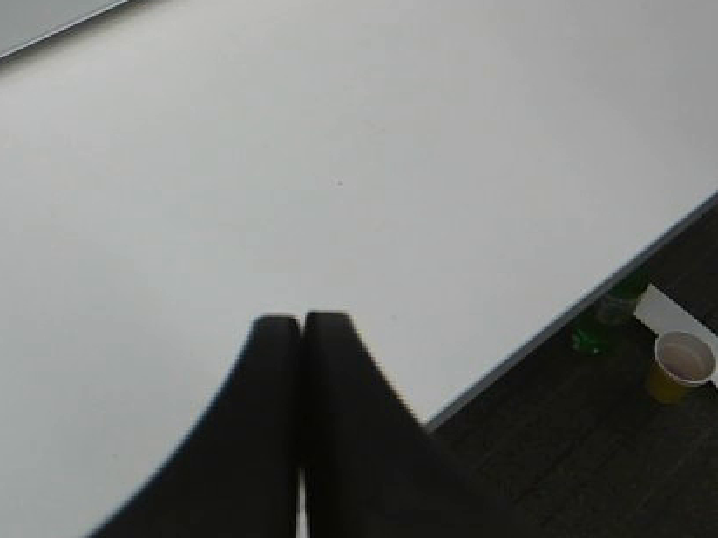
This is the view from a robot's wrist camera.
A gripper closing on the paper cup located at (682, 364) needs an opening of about 7.9 cm.
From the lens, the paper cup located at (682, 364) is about 115.6 cm away.
